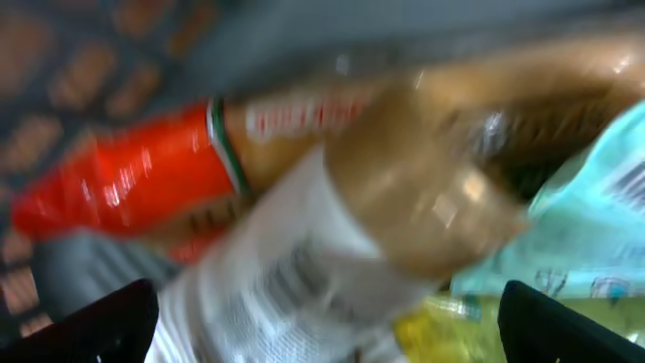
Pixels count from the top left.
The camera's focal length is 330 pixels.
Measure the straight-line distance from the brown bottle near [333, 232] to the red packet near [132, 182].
Estimated: 7.7 centimeters.
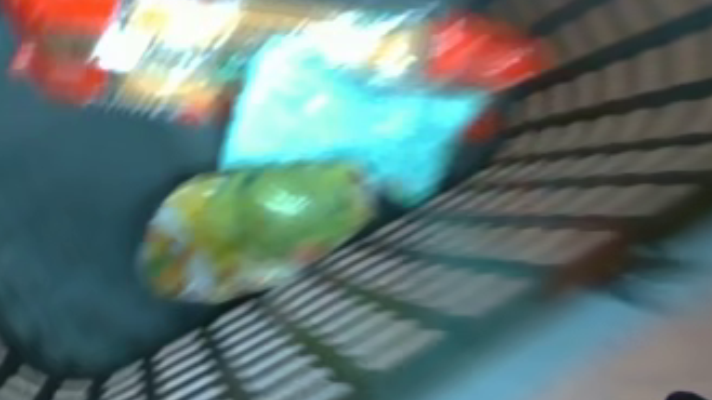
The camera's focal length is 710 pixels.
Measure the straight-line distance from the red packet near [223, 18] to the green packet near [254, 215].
Estimated: 11.6 centimeters.
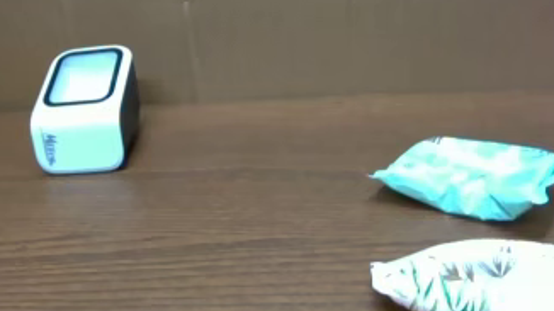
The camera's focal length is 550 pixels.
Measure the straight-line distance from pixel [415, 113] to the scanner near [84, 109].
Estimated: 32.4 centimeters.
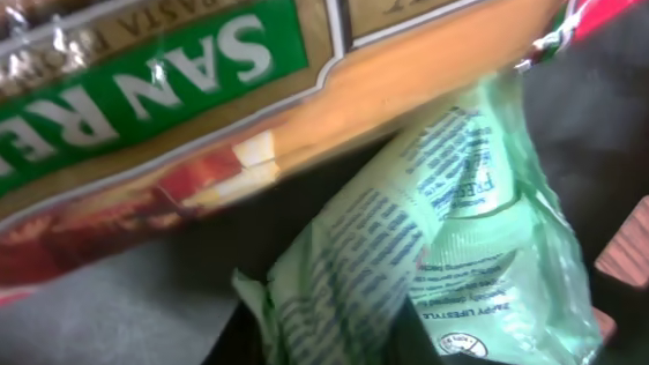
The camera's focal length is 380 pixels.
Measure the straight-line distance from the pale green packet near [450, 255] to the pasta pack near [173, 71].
Estimated: 7.0 centimeters.
